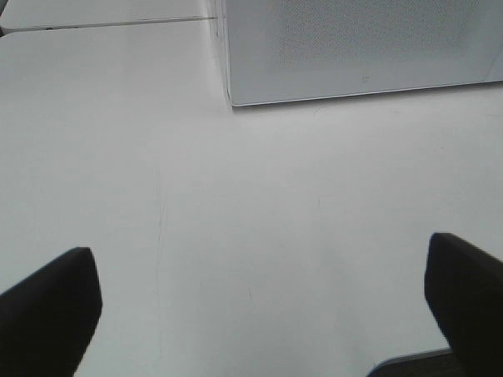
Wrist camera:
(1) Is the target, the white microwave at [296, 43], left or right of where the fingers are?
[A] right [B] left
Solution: A
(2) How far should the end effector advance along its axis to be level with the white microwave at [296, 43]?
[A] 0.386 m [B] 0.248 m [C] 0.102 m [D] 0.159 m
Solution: A
